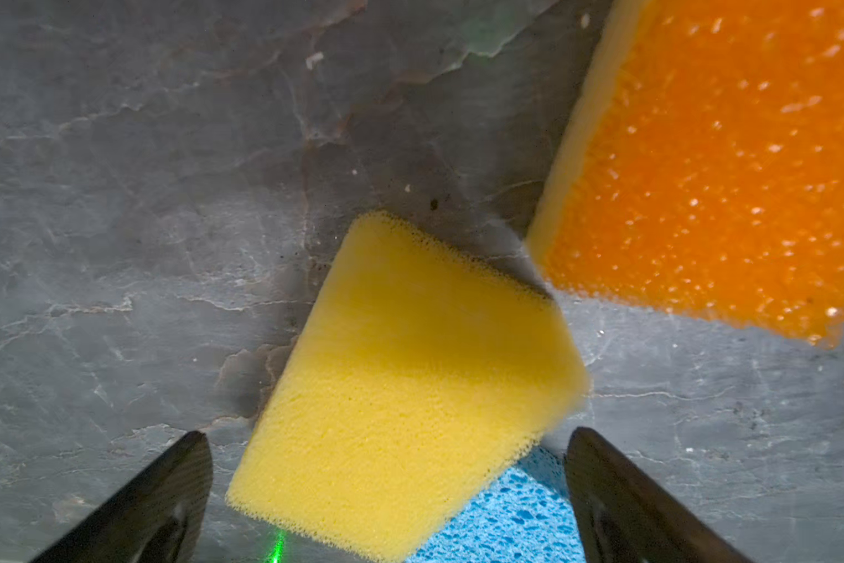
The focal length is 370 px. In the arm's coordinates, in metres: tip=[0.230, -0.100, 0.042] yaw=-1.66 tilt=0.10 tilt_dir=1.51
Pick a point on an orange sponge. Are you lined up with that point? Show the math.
Orange sponge: at (731, 200)
Where the gripper would land: (389, 420)
Gap right in the image ≈ 0.068 m
Gap up in the image ≈ 0.061 m
Image right, in the arm's axes = (cos(yaw), sin(yaw)) = (cos(-1.66), sin(-1.66)) = (-0.089, -0.996)
Image up, in the arm's axes = (-sin(yaw), cos(yaw)) = (0.996, -0.089)
Move = gap right · image right + gap up · image up = 0.068 · (-0.089, -0.996) + 0.061 · (0.996, -0.089) = (0.055, -0.073) m
New position = tip + move = (0.230, -0.100) + (0.055, -0.073) = (0.285, -0.173) m
Distance to move = √(0.055² + (-0.073)²) = 0.091 m
Lined up (within 0.02 m)? 0.091 ≥ 0.02, so no
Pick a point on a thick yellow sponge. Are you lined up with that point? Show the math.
Thick yellow sponge: at (432, 373)
Where the gripper would land: (389, 420)
Gap right in the image ≈ 0.010 m
Gap up in the image ≈ 0.018 m
Image right, in the arm's axes = (cos(yaw), sin(yaw)) = (cos(-1.66), sin(-1.66)) = (-0.089, -0.996)
Image up, in the arm's axes = (-sin(yaw), cos(yaw)) = (0.996, -0.089)
Move = gap right · image right + gap up · image up = 0.010 · (-0.089, -0.996) + 0.018 · (0.996, -0.089) = (0.017, -0.012) m
New position = tip + move = (0.230, -0.100) + (0.017, -0.012) = (0.247, -0.112) m
Distance to move = √(0.017² + (-0.012)²) = 0.021 m
Lined up (within 0.02 m)? 0.021 ≥ 0.02, so no
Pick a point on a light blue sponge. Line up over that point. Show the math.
Light blue sponge: at (509, 544)
Where the gripper would land: (389, 420)
Gap right in the image ≈ 0.046 m
Gap up in the image ≈ -0.077 m
Image right, in the arm's axes = (cos(yaw), sin(yaw)) = (cos(-1.66), sin(-1.66)) = (-0.089, -0.996)
Image up, in the arm's axes = (-sin(yaw), cos(yaw)) = (0.996, -0.089)
Move = gap right · image right + gap up · image up = 0.046 · (-0.089, -0.996) + (-0.077) · (0.996, -0.089) = (-0.081, -0.039) m
New position = tip + move = (0.230, -0.100) + (-0.081, -0.039) = (0.149, -0.139) m
Distance to move = √((-0.081)² + (-0.039)²) = 0.090 m
Lined up before moving (within 0.02 m)? 0.090 ≥ 0.02, so no
